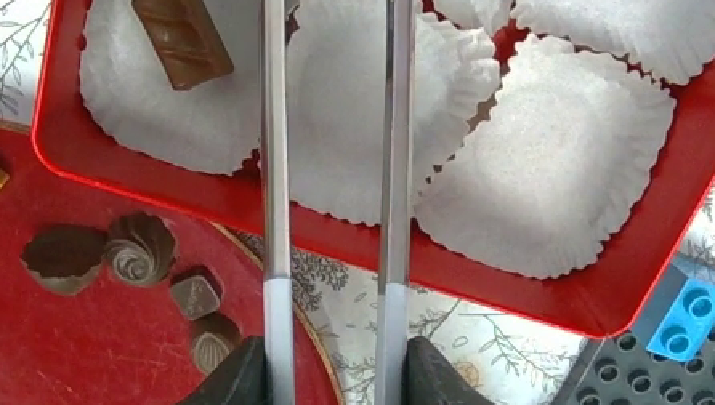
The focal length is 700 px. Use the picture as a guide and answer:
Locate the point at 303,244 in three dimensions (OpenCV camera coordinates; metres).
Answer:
(-0.017, 0.014, 0.221)

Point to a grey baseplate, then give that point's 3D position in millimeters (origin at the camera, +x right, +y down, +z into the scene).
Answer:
(616, 388), at (112, 81, 297)

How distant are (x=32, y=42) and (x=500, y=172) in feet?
0.593

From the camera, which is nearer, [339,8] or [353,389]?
[339,8]

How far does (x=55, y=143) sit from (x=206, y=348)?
0.352ft

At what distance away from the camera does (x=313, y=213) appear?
255 millimetres

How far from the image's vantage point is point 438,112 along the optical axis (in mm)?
248

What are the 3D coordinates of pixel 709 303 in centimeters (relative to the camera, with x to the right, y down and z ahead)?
(12.7, 3.7, 24.9)

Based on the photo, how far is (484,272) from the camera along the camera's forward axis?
0.254m

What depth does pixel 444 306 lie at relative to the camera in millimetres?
294

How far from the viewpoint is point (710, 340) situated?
285mm

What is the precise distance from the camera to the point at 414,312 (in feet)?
0.968

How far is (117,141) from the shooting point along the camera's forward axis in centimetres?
25.0

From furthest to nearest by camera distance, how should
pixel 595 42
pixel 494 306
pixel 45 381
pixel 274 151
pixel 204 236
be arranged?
pixel 45 381, pixel 204 236, pixel 595 42, pixel 494 306, pixel 274 151

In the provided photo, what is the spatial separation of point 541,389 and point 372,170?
0.425ft

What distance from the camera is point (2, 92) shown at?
26.0 centimetres

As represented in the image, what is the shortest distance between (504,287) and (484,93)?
6.7 centimetres

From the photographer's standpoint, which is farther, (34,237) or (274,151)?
(34,237)
